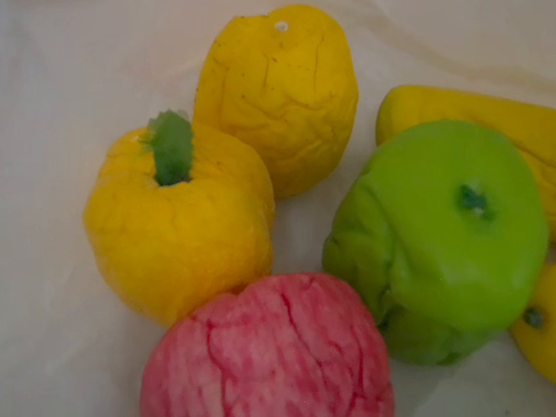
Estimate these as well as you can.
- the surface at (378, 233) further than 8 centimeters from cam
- yes
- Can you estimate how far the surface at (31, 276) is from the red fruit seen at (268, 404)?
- 11.2 centimeters
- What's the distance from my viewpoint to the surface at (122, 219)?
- 12.2 centimeters or so.
